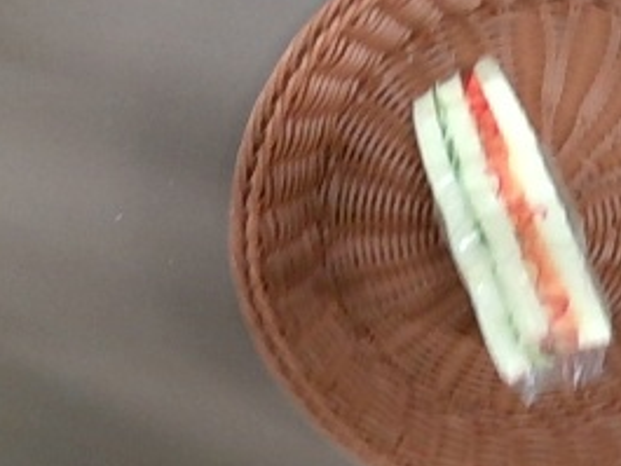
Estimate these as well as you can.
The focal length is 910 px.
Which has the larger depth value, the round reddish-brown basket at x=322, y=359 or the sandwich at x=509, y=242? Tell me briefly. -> The round reddish-brown basket is farther.
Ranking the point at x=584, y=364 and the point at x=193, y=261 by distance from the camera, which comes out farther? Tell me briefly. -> The point at x=193, y=261 is further away.
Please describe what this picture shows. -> The picture shows a wrapped sandwich with red and green fillings lying in a brown woven basket on a plain grey surface.
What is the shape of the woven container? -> The woven container appears to be round.
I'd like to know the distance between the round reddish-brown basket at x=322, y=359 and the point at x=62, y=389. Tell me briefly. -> They're about 16.8 cm apart.
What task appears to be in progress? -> Possibly picking or placing packaged food
